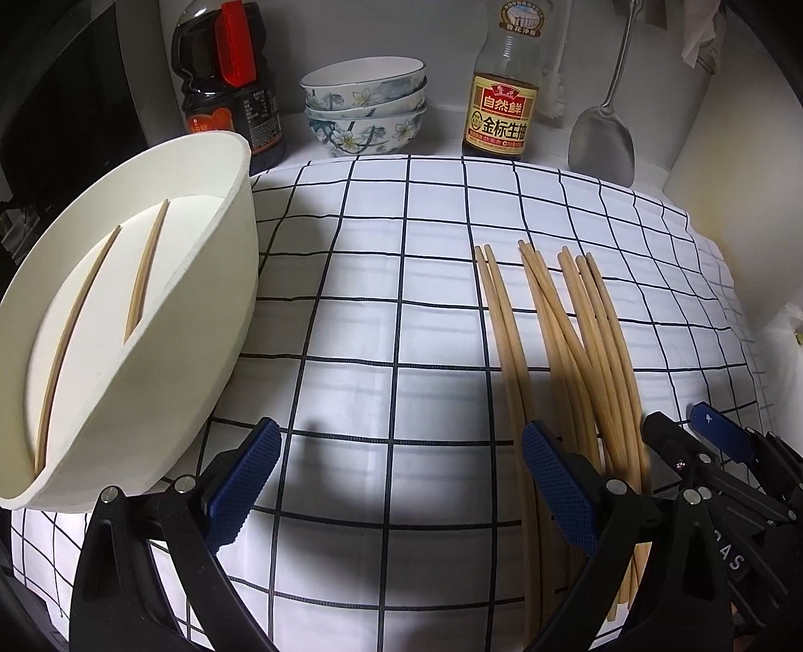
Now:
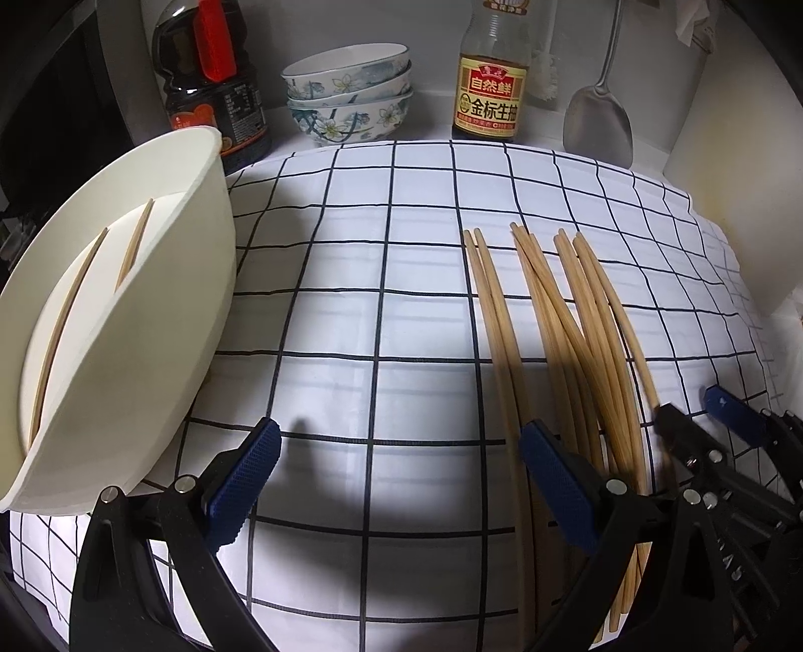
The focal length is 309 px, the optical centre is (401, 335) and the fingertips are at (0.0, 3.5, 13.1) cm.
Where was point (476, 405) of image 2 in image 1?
[486, 409]
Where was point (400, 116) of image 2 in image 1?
[414, 130]
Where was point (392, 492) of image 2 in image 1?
[408, 487]
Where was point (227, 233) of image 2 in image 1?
[254, 240]
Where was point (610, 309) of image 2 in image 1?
[608, 323]
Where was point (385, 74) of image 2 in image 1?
[402, 90]
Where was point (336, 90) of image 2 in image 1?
[355, 103]
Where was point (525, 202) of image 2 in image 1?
[532, 220]
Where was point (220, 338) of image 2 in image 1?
[244, 341]
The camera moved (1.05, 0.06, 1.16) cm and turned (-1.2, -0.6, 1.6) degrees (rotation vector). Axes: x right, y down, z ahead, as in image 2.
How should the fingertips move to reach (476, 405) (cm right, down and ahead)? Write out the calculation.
In image 1: (486, 409)
Lens distortion: too large to triangulate
Depth: about 13.1 cm
Right of the camera: about 3.3 cm
Down from the camera: about 3.1 cm
Offset = (right, down, depth) - fingertips = (3.3, 3.1, 13.1) - (0.0, 3.5, 13.1) = (3.3, -0.4, 0.0) cm
Between the fingers? maybe
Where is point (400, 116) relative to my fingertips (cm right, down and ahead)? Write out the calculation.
In image 1: (414, 130)
Lens distortion: too large to triangulate
Depth: about 22.7 cm
Right of the camera: about -0.1 cm
Down from the camera: about -19.8 cm
Offset = (right, down, depth) - fingertips = (-0.1, -19.8, 22.7) - (0.0, 3.5, 13.1) = (-0.1, -23.3, 9.6) cm
Between the fingers? no
